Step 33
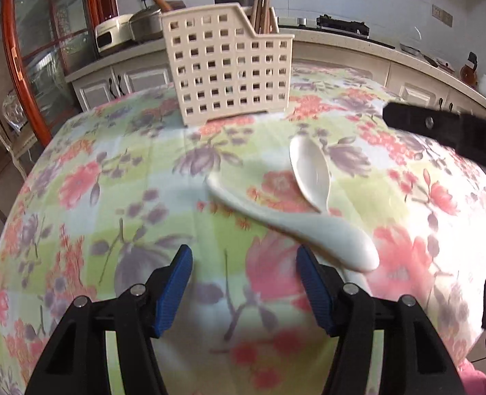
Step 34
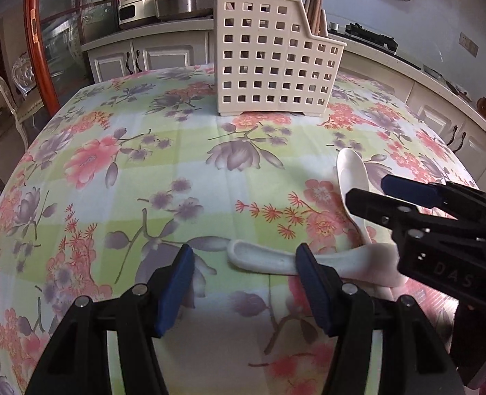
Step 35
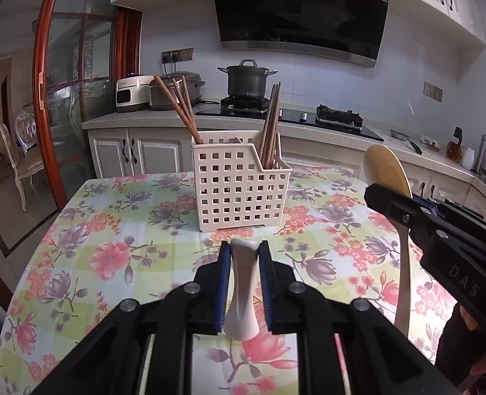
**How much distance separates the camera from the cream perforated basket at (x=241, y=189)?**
Maybe 31.4 cm.

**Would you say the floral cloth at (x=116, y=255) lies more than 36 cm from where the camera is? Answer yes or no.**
No.

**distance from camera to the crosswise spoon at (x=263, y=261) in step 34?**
Looks like 12.5 cm.

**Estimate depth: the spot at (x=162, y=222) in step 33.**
It's roughly 16.0 cm from the lens.

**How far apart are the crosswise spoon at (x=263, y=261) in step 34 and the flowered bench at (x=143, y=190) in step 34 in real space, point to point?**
11.2 cm or so.

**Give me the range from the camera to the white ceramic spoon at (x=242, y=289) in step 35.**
13.6 cm from the camera.

